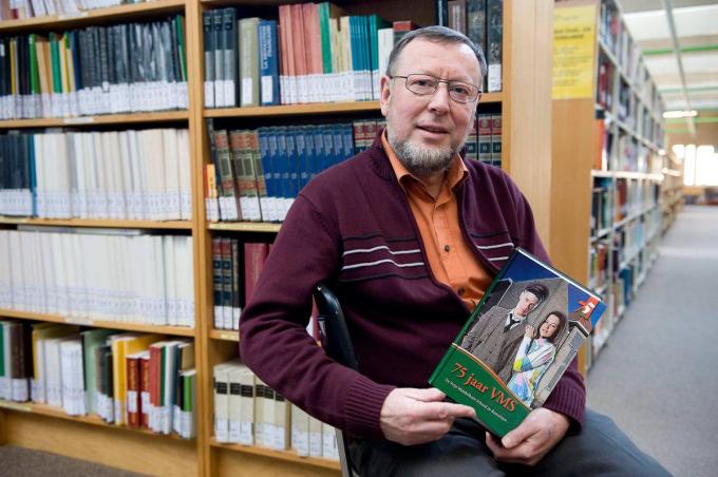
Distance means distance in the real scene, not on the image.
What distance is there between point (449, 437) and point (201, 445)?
4.32 feet

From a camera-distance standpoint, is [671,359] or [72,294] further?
[671,359]

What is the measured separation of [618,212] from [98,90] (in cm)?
357

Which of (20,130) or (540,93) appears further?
(20,130)

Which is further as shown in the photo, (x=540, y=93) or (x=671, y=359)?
(x=671, y=359)

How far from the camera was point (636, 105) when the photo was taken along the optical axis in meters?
5.29

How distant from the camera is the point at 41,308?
2.36 m

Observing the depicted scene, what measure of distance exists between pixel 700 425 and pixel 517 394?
2.18m

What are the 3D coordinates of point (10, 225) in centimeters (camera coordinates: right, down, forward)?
(-146, -6, 254)

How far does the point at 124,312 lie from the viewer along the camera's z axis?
7.32 feet

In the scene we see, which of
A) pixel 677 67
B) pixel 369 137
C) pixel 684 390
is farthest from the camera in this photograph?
pixel 677 67

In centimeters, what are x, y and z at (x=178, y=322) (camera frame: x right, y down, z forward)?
(-65, 30, 217)

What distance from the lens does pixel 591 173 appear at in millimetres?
3027

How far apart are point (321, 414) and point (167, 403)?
4.23 feet

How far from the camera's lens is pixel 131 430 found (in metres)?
2.32

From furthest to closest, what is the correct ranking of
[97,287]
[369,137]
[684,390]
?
[684,390]
[97,287]
[369,137]

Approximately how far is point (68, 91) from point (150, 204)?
1.82 ft

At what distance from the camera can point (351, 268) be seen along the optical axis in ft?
4.01

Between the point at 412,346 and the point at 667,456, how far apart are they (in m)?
1.79

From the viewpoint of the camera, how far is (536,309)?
1.08 meters

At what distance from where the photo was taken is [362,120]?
1.92 m

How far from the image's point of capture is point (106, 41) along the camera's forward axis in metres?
2.16

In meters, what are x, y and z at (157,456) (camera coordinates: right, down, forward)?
(-0.77, 0.83, 2.31)
